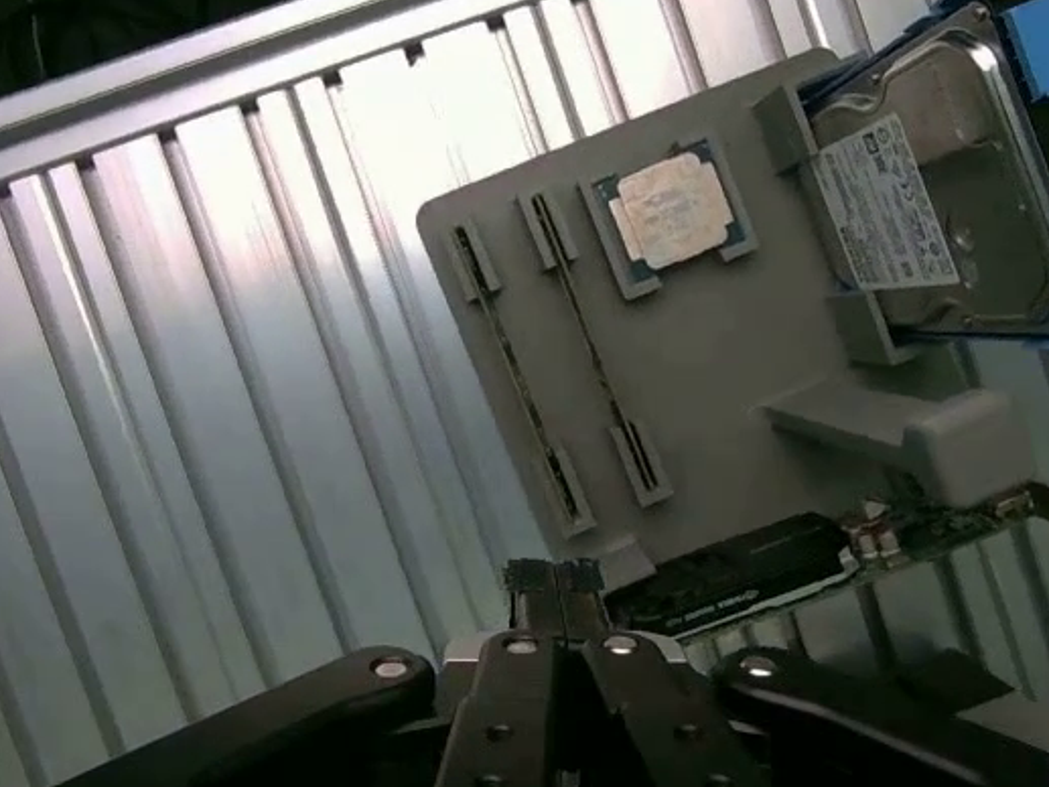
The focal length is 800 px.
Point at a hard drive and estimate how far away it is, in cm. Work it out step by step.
Position in the image: (964, 197)
Edge pixels: (909, 39), (1014, 335)
Apparent size = sqrt((1014 - 909)^2 + (335 - 39)^2) = 314 px
Actual size ≈ 10.1 cm
Distance = focal length * actual size / apparent size = 800 * 10.1 / 314 = 25.7 cm
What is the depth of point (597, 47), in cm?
36.7
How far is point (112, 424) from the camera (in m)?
0.364
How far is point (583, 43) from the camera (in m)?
0.367
